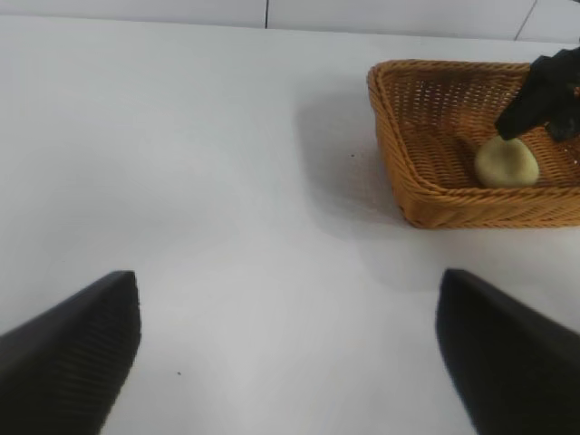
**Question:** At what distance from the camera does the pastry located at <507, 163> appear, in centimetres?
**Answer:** 47.6

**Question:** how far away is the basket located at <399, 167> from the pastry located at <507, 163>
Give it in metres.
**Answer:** 0.136

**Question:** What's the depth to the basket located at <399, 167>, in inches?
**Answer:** 16.4

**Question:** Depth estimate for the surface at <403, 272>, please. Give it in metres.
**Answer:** 0.436

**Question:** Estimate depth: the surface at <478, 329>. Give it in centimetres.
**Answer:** 10.3

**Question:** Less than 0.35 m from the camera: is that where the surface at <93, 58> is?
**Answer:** Nope.

